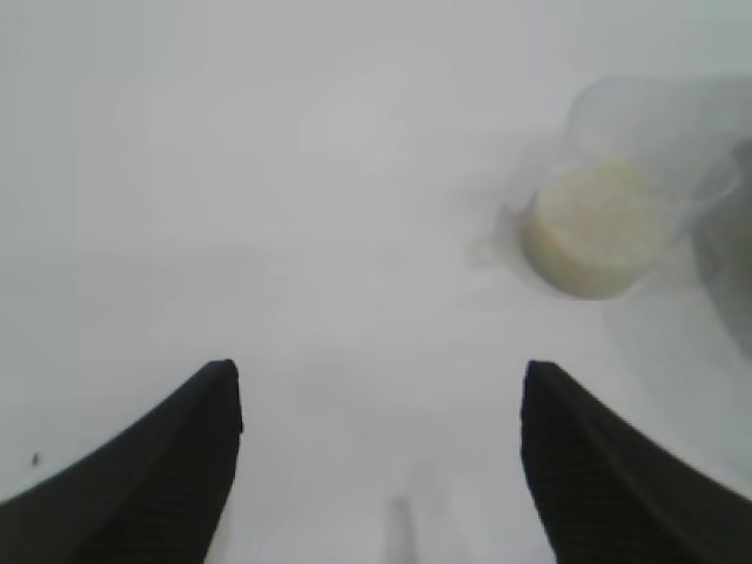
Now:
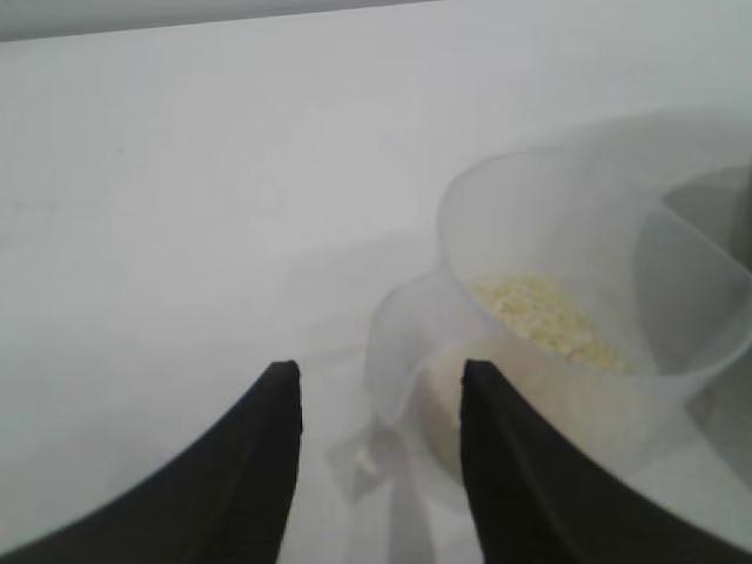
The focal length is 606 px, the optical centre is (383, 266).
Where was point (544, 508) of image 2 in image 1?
on the gripper
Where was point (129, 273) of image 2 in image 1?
[362, 123]
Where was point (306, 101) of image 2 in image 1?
[488, 24]
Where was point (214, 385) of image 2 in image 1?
[408, 196]
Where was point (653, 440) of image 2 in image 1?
[675, 284]
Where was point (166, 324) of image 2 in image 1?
[382, 157]
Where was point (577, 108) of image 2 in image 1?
[703, 60]
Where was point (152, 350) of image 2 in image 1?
[373, 170]
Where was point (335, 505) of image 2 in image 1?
[469, 270]
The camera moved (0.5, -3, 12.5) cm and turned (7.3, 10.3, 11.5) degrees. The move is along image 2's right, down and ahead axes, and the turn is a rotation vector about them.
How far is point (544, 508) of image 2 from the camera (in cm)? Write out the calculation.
Match in image 1: it moves with the camera, so can't triangulate
Depth by eye: about 7.2 cm
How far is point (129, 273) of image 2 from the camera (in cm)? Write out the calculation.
Match in image 1: (362, 123)
Lens distortion: small
Without the rotation = (362, 123) rotated by (-7.3, -10.3, -11.5) degrees = (232, 218)
Shift in x = 232 - 129 = 103 px
Pixels from centre = 232 - 383 = -151 px
Depth = (focal length * move right - pixels from centre * move ahead) / shift = (606 * 0.5 - (-151) * 12.5) / 103 = (303 - (-1887.5)) / 103 = 2190.5 / 103 = 21.3 cm
